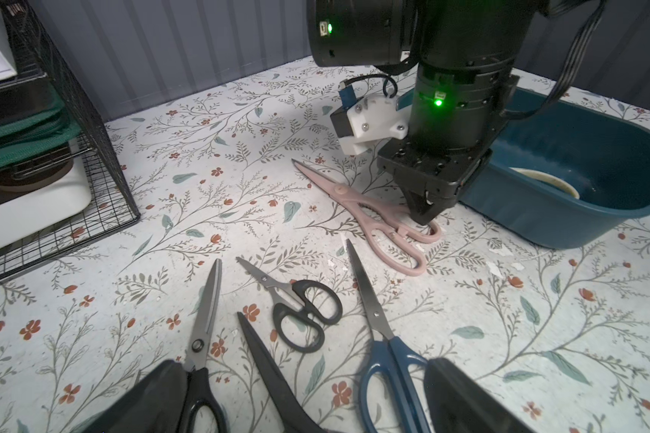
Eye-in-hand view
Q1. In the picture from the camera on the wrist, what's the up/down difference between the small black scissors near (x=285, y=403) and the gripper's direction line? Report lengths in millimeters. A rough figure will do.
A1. down 100

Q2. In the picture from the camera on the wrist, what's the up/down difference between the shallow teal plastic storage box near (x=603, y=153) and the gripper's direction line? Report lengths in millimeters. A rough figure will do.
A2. up 29

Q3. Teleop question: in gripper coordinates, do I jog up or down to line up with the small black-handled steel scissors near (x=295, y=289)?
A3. down

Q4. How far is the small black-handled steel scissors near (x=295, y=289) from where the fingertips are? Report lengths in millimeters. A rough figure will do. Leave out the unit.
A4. 141

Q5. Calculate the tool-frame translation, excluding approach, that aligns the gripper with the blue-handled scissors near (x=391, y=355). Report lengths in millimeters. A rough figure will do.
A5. right 70, then down 85

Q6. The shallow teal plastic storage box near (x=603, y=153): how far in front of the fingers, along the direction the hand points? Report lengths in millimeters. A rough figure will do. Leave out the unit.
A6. 220

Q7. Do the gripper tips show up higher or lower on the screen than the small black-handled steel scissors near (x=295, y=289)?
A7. lower

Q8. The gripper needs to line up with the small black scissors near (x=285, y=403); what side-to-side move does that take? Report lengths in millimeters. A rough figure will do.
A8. left 12

